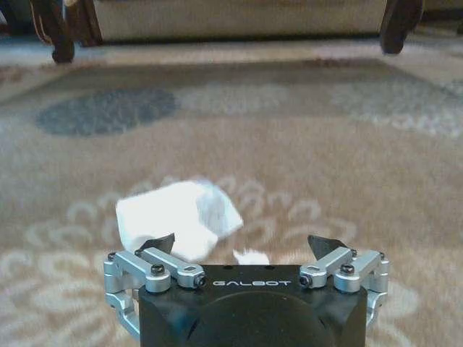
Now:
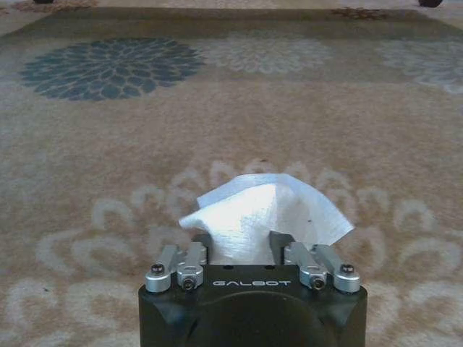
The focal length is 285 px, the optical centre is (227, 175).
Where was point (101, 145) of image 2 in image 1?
[85, 167]
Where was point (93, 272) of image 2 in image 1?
[61, 246]
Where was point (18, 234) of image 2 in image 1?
[13, 224]
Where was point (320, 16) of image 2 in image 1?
[290, 66]
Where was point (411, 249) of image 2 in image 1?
[294, 231]
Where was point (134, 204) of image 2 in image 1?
[100, 205]
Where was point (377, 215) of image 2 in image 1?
[277, 211]
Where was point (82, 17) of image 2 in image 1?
[91, 74]
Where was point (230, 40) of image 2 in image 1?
[207, 88]
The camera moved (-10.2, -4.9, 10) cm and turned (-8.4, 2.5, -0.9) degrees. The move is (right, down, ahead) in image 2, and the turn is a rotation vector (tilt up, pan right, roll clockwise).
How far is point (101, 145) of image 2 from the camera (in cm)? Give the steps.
Same point in image 1: (85, 167)
Lens distortion: small
With the camera's turn undone = (85, 167) rotated by (8.4, -2.5, 0.9) degrees = (67, 122)
Parallax in x = 67 − 101 = -34 px
Pixels from centre = 67 − 227 = -160 px
Depth = (focal length × move right − pixels from centre × move ahead) / parallax = (285 × (-10.2) − (-160) × 10) / (-34) = (-2907 − (-1600)) / (-34) = -1307 / (-34) = 38.4 cm
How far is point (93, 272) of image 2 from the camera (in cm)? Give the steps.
Same point in image 1: (61, 246)
Lens distortion: small
With the camera's turn undone = (61, 246) rotated by (8.4, -2.5, 0.9) degrees = (48, 201)
Parallax in y = 201 − 272 = -71 px
Pixels from centre = 201 − 175 = 26 px
Depth = (focal length × move down − pixels from centre × move ahead) / parallax = (285 × (-4.9) − 26 × 10) / (-71) = (-1396.5 − 260) / (-71) = -1656.5 / (-71) = 23.3 cm
